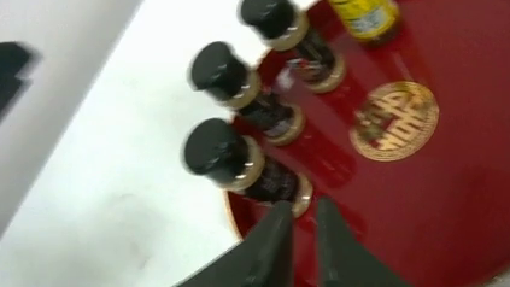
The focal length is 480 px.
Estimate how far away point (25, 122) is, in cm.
66.6
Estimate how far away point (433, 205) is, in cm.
32.5
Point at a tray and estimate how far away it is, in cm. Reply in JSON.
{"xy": [488, 87], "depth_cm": 34.4}
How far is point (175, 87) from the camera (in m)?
0.551
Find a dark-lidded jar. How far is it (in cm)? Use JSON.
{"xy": [223, 156], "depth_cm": 30.3}
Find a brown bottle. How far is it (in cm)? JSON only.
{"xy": [368, 11], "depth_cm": 37.8}
